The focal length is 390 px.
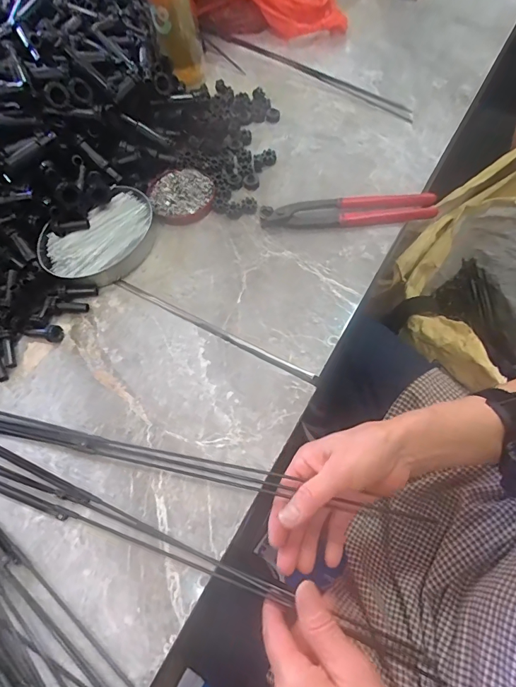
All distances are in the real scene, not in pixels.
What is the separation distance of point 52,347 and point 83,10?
1.519 feet

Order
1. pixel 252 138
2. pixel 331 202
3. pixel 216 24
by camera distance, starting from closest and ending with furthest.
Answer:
pixel 331 202
pixel 252 138
pixel 216 24

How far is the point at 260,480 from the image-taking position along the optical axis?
336mm

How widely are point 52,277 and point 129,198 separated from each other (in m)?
0.132

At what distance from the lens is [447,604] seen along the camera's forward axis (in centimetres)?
40.0

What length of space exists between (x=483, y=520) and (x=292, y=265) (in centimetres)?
35.2

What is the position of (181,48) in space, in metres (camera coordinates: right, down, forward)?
(-0.105, -0.403, 0.560)

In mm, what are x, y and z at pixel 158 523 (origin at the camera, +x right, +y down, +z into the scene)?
(-84, 153, 327)

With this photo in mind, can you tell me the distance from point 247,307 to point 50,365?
8.24 inches

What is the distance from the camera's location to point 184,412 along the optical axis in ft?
1.223

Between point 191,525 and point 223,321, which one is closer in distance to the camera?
point 191,525

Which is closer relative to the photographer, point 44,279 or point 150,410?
point 150,410

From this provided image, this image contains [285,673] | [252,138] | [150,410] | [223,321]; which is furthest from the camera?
[252,138]

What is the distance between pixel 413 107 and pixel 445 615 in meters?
0.616

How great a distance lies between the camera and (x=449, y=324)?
0.528 metres

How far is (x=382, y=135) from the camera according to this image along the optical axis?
52.1 cm

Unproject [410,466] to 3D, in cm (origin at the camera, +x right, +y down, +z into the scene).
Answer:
(12.7, 10.3, 32.0)

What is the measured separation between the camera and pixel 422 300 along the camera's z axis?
1.879 ft

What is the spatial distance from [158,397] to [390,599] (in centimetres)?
33.8

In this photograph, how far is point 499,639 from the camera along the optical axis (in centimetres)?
36.4

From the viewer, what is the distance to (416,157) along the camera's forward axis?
0.505m

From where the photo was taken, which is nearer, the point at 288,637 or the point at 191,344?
the point at 288,637

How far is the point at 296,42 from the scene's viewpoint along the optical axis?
617mm
